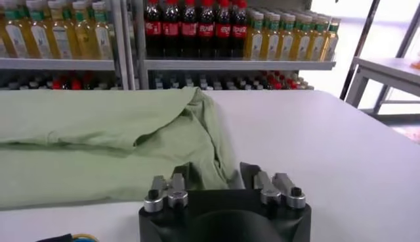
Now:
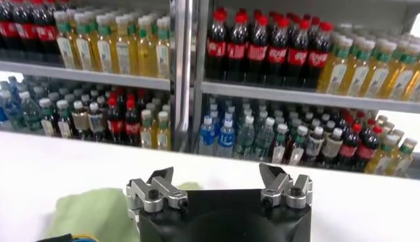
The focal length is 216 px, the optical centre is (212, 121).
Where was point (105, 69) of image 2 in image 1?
[43, 55]
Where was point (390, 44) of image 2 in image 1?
[291, 16]
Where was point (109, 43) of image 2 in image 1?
[45, 28]
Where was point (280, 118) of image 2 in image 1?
[219, 87]
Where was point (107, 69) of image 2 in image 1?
[46, 55]
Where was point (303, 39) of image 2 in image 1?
[225, 15]
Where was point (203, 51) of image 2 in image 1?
[142, 32]
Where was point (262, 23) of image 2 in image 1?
[190, 3]
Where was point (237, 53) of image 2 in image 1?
[171, 31]
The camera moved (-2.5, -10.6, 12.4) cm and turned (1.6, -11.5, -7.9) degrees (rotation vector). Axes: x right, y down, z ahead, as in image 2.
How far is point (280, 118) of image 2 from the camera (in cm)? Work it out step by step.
Match in image 1: (219, 87)
Lens distortion: small
With the camera's turn undone = (219, 87) rotated by (-1.6, 11.5, 7.9) degrees = (267, 97)
Disparity in y = 97 - 118 = -21 px
Pixels from centre = 97 - 121 = -24 px
Depth = (focal length × move down - pixels from centre × move ahead) / disparity = (216 × (-10.6) - (-24) × 12.4) / (-21) = (-2289.6 - (-297.6)) / (-21) = -1992 / (-21) = 94.9 cm
